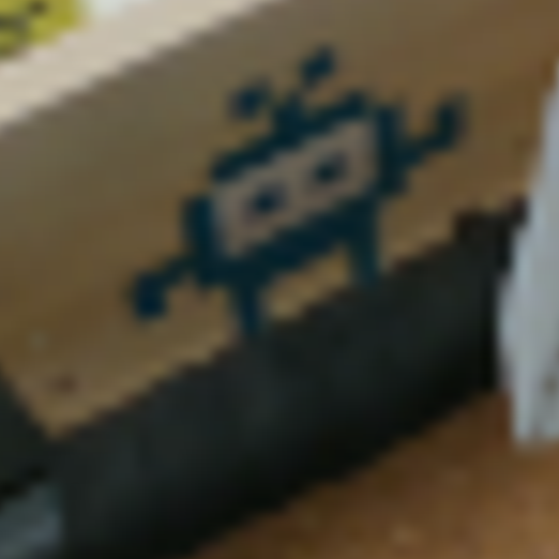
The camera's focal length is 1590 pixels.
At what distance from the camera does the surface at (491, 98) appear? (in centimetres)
Looks like 38 centimetres.
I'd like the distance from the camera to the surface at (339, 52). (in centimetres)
Somewhere near 34 centimetres.
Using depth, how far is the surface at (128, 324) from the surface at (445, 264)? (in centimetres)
Around 10 centimetres, point to point.
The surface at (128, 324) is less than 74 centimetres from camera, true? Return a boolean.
True
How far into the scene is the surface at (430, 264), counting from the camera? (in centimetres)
It's roughly 30 centimetres from the lens.
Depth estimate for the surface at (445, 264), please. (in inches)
Roughly 12 inches.
